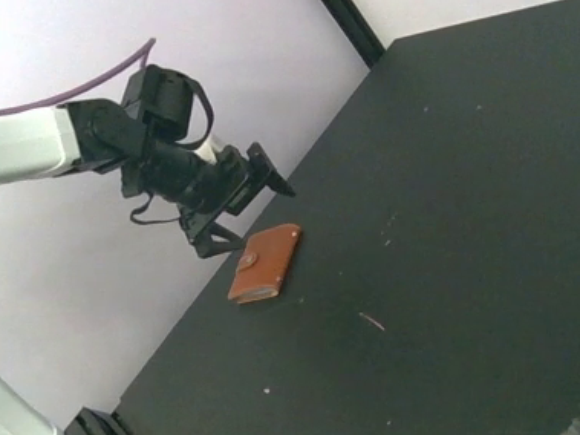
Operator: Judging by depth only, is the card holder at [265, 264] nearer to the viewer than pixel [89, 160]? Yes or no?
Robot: no
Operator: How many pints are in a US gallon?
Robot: 8 pints
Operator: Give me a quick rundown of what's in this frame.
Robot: A robot arm with a black gripper is reaching toward a small brown leather-look snap case lying near the edge of a dark surface.
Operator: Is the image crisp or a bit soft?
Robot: It's a bit soft and low-res, but the main objects are still easy to make out.
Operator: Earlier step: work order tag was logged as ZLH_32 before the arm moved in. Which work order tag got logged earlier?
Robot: The logged work order tag was ZLH_32.
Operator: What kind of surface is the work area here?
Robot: It's a flat, dark, matte tabletop with a few bits of debris on it.
